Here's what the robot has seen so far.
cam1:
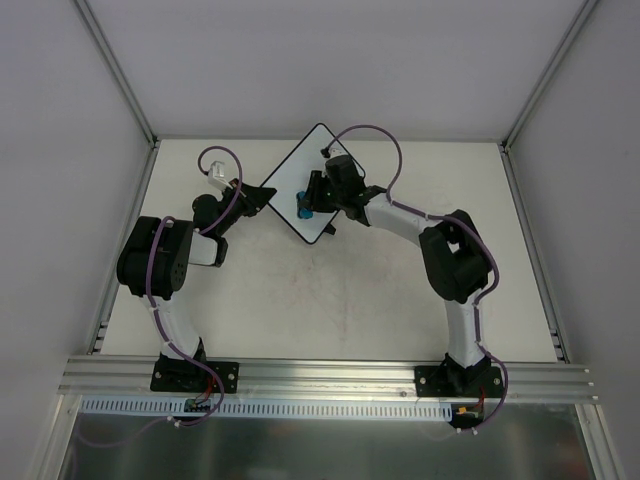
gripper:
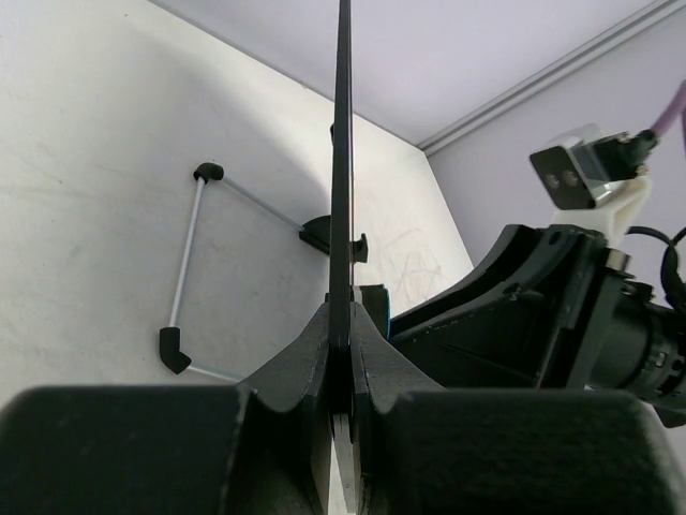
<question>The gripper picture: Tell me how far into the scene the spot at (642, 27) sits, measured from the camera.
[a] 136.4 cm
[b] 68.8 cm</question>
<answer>b</answer>
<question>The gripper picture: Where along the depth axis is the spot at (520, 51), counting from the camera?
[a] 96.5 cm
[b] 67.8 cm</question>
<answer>b</answer>
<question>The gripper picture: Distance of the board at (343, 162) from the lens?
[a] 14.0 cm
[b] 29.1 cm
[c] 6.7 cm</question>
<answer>a</answer>
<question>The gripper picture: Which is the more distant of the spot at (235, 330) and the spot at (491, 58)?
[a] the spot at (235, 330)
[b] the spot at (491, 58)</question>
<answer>b</answer>
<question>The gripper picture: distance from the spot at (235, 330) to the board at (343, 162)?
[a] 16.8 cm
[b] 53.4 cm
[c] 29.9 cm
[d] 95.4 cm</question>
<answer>a</answer>
